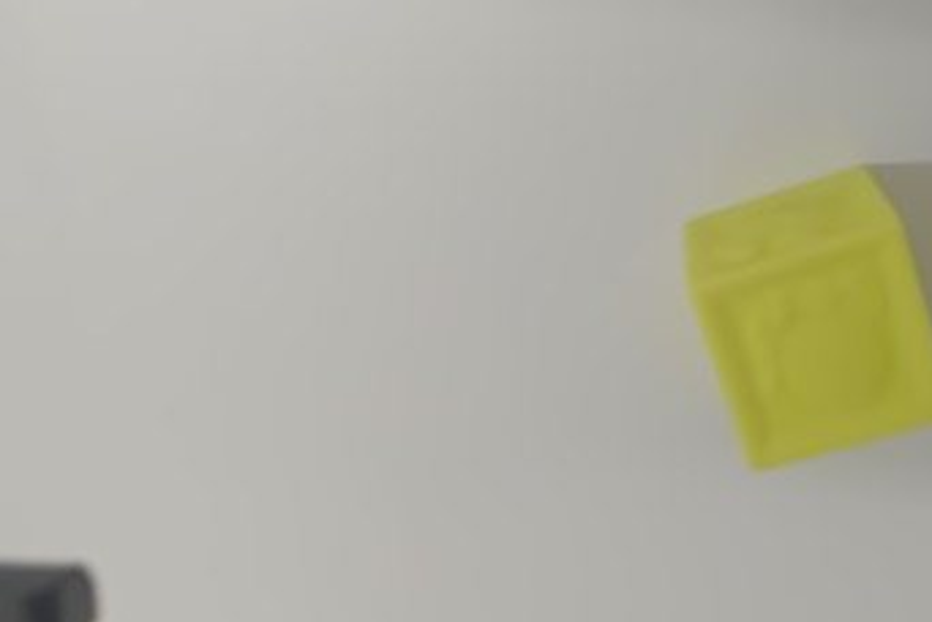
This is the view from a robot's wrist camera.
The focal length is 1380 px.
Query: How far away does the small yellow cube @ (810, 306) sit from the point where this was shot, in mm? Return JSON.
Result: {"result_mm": 340}
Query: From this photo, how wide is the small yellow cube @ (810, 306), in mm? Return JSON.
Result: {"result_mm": 54}
